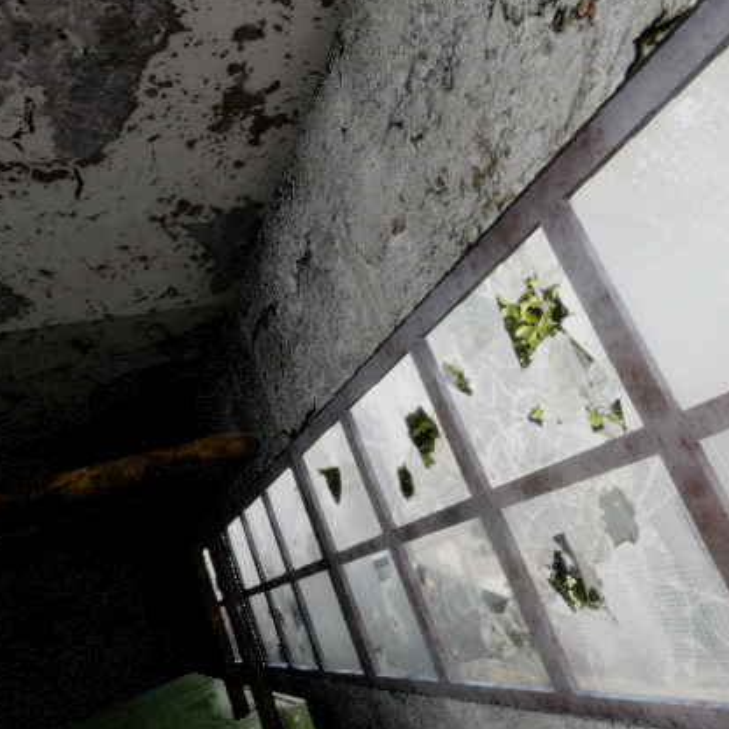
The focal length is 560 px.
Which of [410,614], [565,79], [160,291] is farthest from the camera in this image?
[410,614]

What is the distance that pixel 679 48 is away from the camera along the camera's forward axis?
2.08 meters

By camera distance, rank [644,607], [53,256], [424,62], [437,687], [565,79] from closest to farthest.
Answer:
[565,79]
[424,62]
[437,687]
[53,256]
[644,607]

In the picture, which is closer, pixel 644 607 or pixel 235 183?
pixel 235 183

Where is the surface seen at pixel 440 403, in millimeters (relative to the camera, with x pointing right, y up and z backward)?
(481, -263, -3557)

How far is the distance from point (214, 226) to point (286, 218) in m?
0.70

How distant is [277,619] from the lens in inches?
296

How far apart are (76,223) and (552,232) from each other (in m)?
3.57

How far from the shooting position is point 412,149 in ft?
10.9

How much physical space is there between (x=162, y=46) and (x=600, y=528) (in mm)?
19471

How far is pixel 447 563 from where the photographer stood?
1597 cm

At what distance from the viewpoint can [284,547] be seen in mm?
6721

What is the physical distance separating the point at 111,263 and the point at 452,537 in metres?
13.8

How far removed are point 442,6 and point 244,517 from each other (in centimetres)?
678

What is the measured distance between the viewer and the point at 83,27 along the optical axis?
123 inches

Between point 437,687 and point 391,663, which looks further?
point 391,663

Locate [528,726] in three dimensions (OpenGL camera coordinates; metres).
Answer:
(1.00, -2.22, -3.28)

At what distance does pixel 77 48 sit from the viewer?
321cm

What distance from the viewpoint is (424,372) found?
364 centimetres

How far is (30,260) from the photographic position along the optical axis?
4542 millimetres

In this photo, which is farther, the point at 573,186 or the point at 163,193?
the point at 163,193

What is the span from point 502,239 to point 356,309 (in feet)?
4.81

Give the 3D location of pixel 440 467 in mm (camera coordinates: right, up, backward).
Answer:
(2460, -3380, -18010)
